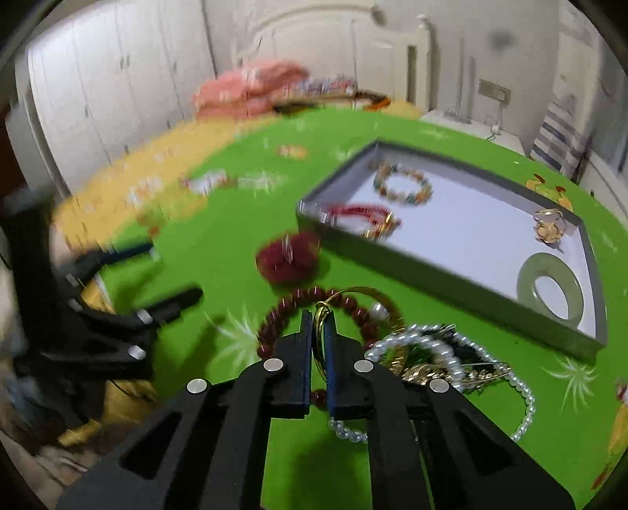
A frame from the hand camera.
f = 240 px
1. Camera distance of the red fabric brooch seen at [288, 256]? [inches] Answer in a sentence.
It's 6.7 in away.
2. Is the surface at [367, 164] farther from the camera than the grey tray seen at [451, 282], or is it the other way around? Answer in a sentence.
The surface at [367, 164] is further.
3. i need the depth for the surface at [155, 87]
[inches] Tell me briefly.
Approximately 53.4 in.
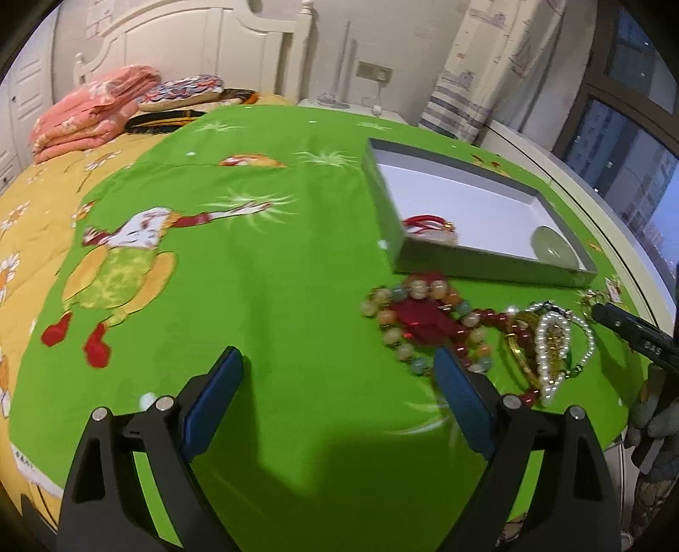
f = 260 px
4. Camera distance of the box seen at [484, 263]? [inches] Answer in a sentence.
It's 6.8 in away.
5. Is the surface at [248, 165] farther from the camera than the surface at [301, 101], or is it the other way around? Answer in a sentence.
The surface at [301, 101] is further.
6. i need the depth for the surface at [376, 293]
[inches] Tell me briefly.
Approximately 5.8 in.
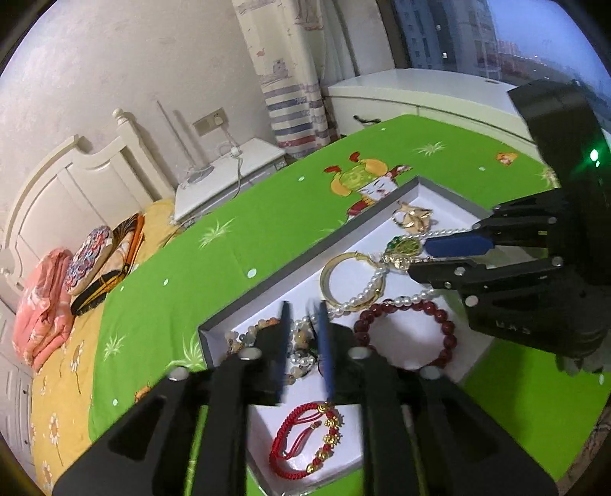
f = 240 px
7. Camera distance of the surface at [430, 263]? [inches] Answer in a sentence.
It's 5.7 in away.
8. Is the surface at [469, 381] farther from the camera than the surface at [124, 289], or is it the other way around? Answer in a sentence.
The surface at [124, 289] is further.
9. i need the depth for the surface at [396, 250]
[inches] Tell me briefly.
Approximately 8.4 in.
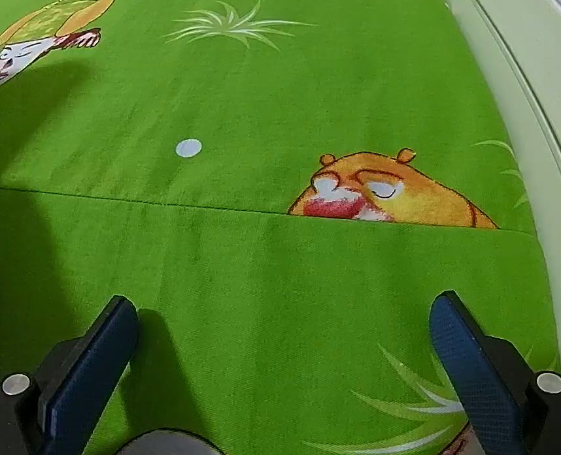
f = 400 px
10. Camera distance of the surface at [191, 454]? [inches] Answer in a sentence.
It's 3.8 in away.
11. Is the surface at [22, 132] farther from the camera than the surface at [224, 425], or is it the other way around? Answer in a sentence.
The surface at [22, 132] is further.
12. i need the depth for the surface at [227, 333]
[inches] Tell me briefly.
Approximately 4.5 in.
